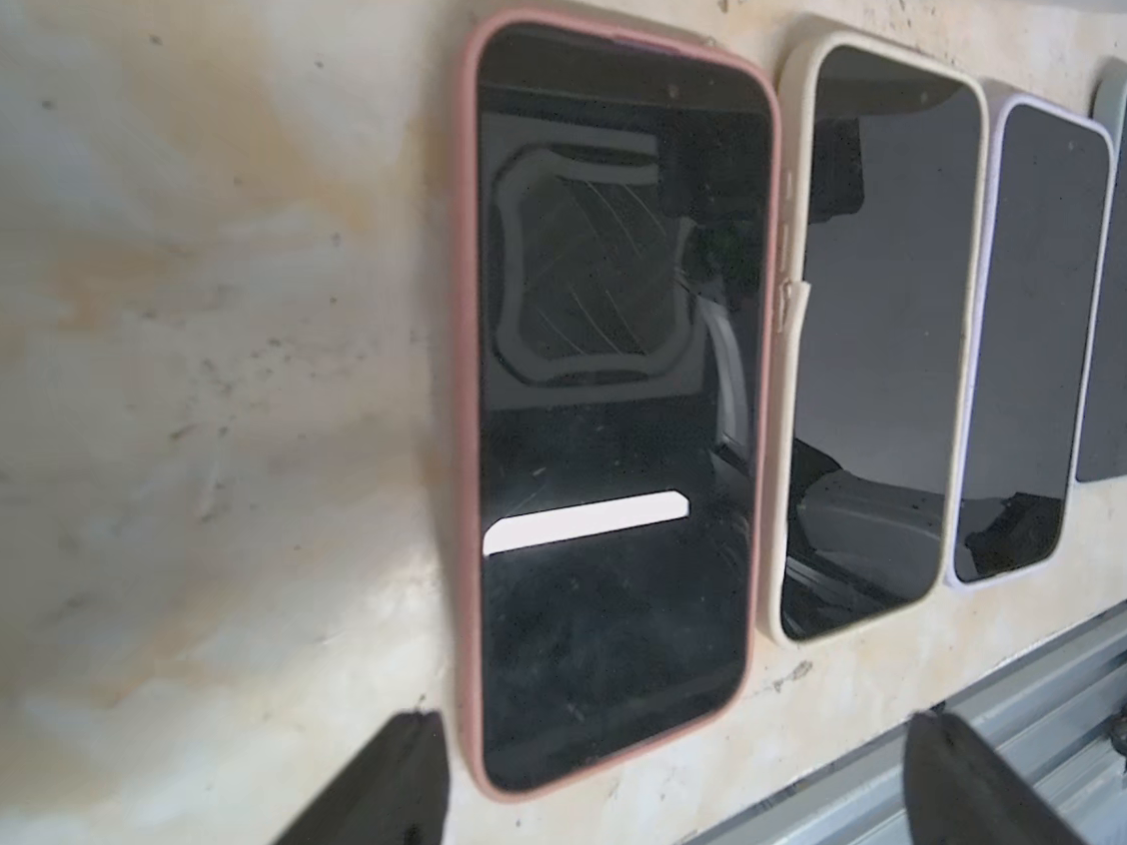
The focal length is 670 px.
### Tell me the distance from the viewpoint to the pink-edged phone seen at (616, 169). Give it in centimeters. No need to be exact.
Roughly 14 centimeters from the viewpoint.

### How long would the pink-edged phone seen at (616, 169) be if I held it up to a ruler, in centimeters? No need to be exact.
Approximately 15 centimeters.

